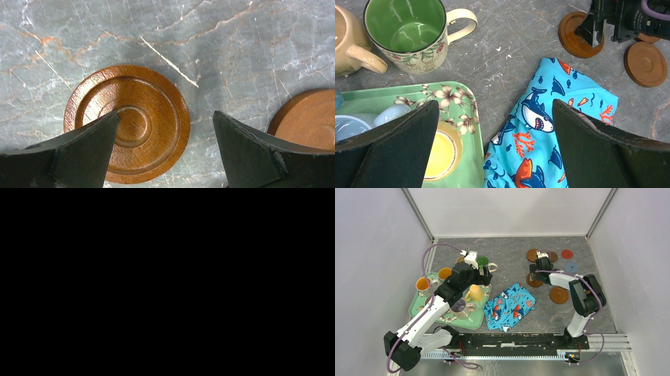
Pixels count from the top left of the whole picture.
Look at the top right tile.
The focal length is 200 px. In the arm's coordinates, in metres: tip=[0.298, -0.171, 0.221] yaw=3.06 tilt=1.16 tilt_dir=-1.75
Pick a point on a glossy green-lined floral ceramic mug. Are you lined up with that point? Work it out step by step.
Glossy green-lined floral ceramic mug: at (406, 20)
Going straight down, the gripper lands at: (471, 121)
Offset right in the image ≈ -0.114 m
Offset up in the image ≈ 0.160 m
Image right, in the arm's axes = (cos(yaw), sin(yaw)) = (cos(3.06), sin(3.06)) = (-0.997, 0.082)
Image up, in the arm's axes = (-sin(yaw), cos(yaw)) = (-0.082, -0.997)
Move = offset right × image right + offset up × image up = -0.114 × (-0.997, 0.082) + 0.160 × (-0.082, -0.997) = (0.101, -0.169) m
New position = tip + move = (0.298, -0.171) + (0.101, -0.169) = (0.399, -0.340) m
Length of the move = √(0.101² + (-0.169)²) = 0.197 m
Lined up (within 0.02 m)? 0.197 ≥ 0.02, so no
